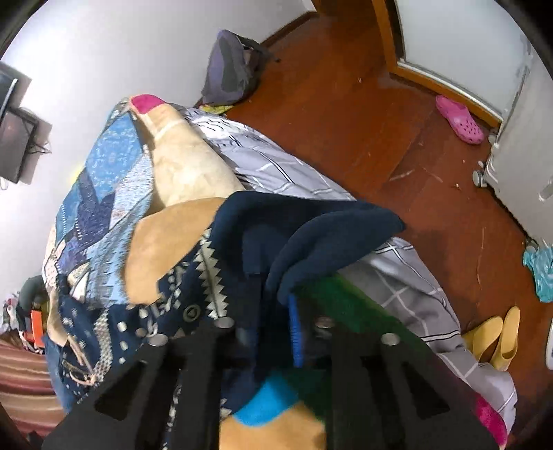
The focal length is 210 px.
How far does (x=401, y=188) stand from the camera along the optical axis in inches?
23.75

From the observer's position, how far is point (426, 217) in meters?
0.545

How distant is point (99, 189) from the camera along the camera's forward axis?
42.2cm

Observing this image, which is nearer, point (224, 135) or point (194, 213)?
point (194, 213)

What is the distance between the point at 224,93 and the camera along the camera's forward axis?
1021mm

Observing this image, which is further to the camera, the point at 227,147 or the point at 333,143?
the point at 333,143

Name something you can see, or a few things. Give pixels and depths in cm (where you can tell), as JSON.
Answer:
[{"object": "hoodie", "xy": [311, 225]}, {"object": "grey checked sheet", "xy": [277, 166], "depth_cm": 36.1}, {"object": "pink clog", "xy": [460, 119]}, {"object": "beige plush toy", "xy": [187, 166], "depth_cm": 32.9}, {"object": "backpack", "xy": [232, 69], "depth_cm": 89.8}]

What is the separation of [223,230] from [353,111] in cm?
87.4

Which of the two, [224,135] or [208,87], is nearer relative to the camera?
[224,135]

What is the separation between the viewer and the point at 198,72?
104.8 centimetres

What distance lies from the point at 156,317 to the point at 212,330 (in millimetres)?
86

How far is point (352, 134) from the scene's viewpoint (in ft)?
2.389

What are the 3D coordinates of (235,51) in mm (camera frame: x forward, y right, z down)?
(825, -180, -933)

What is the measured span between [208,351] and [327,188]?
306 mm

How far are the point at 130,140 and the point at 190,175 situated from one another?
11.10 inches

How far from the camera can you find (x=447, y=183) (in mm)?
523

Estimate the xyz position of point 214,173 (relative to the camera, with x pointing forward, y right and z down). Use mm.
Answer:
(312, -85, -85)

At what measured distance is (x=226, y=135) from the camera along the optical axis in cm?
43.3
